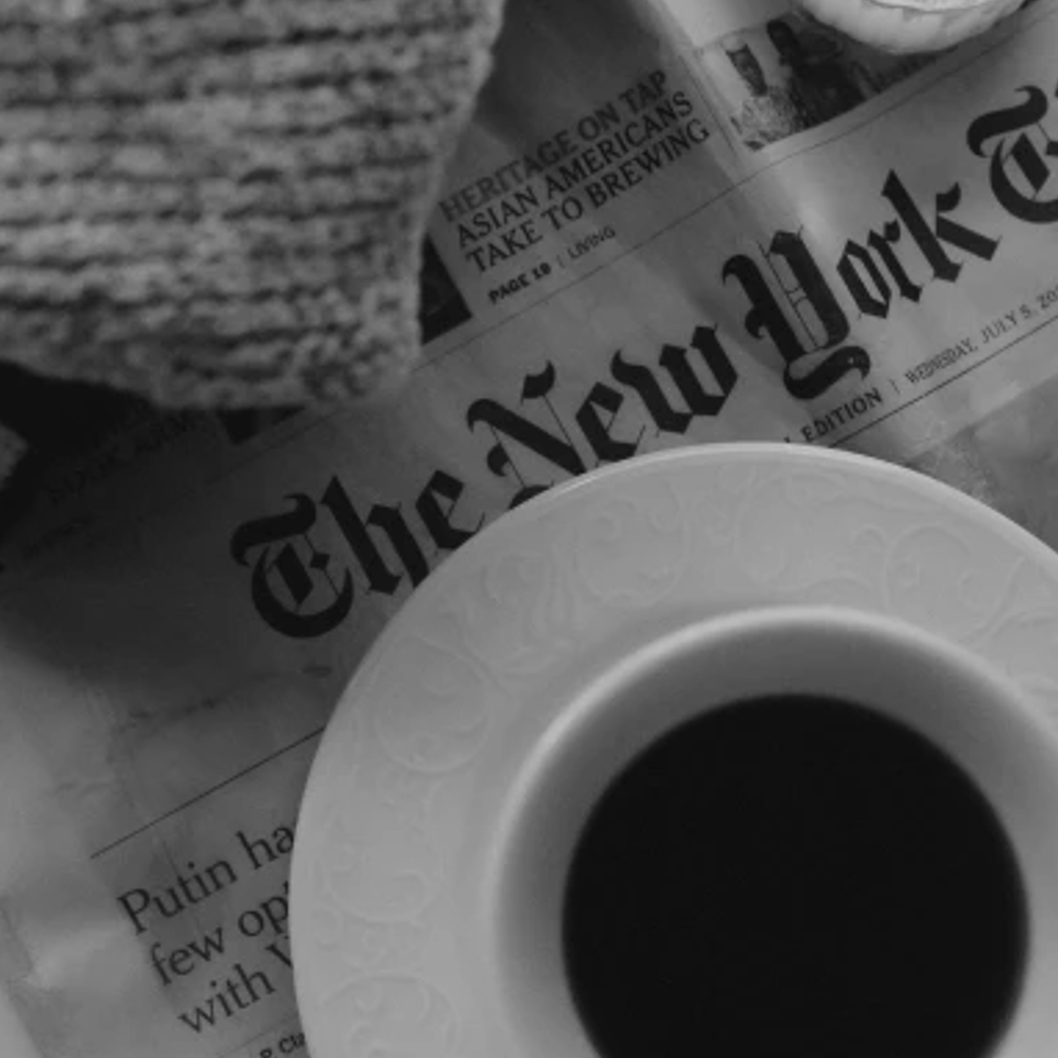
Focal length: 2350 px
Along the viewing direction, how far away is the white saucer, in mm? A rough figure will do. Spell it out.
Three hundred fifty-nine millimetres.
